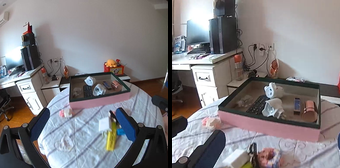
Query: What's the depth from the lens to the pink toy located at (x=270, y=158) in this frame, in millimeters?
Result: The pink toy located at (x=270, y=158) sits about 245 millimetres away.
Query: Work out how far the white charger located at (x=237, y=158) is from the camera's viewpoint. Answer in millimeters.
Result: It's about 235 millimetres away.
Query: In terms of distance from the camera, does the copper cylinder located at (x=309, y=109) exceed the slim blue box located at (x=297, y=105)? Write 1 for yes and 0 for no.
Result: 0
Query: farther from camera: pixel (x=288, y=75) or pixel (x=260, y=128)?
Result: I think pixel (x=288, y=75).
